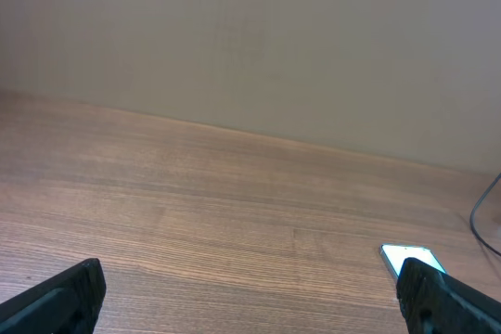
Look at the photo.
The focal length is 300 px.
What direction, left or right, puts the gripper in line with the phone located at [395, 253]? Right.
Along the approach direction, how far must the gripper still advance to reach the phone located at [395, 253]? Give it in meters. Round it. 0.22 m.
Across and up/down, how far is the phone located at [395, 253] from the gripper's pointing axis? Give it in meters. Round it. 0.18 m to the right, 0.19 m down.
